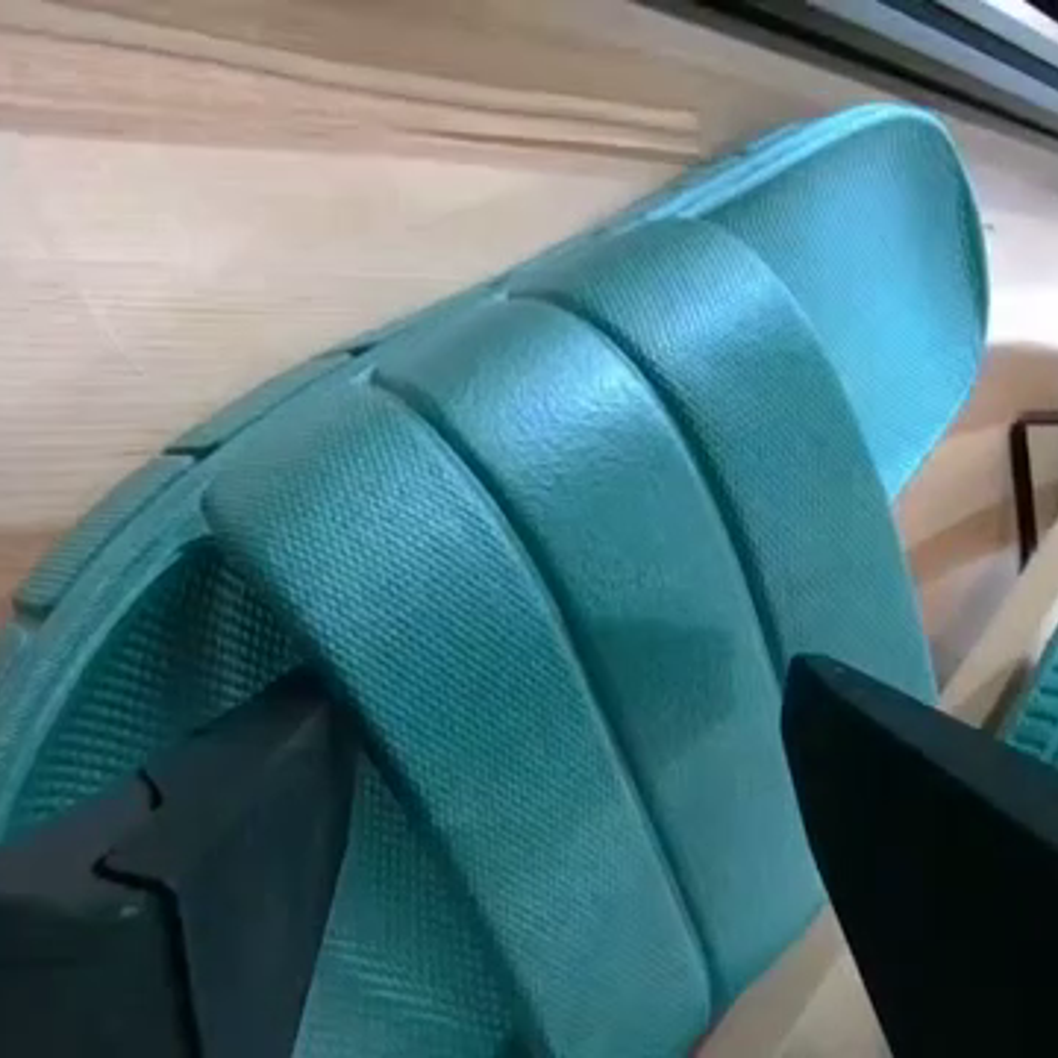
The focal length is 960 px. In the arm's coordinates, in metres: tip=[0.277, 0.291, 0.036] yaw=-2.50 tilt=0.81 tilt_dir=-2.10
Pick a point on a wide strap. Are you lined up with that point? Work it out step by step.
Wide strap: pixel (559, 589)
Spot straight below the gripper: (568, 697)
Offset right in the picture ≈ -0.001 m
Offset up in the picture ≈ 0.013 m
Picture right, in the arm's axes = (cos(yaw), sin(yaw)) = (cos(-2.50), sin(-2.50)) = (-0.801, -0.598)
Picture up, in the arm's axes = (-sin(yaw), cos(yaw)) = (0.598, -0.801)
Move = offset right * picture right + offset up * picture up = -0.001 * (-0.801, -0.598) + 0.013 * (0.598, -0.801) = (0.009, -0.010) m
Goal = tip + move = (0.277, 0.291) + (0.009, -0.010) = (0.286, 0.281) m
Distance to move = sqrt(0.009^2 + (-0.010)^2) = 0.013 m
Lined up (within 0.02 m)? 0.013 < 0.02, so yes
